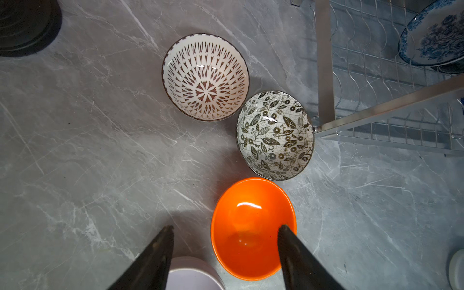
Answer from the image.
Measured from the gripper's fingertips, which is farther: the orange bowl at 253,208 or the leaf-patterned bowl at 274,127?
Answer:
the leaf-patterned bowl
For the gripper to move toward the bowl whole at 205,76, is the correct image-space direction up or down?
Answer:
up
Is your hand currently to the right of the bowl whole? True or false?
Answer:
true
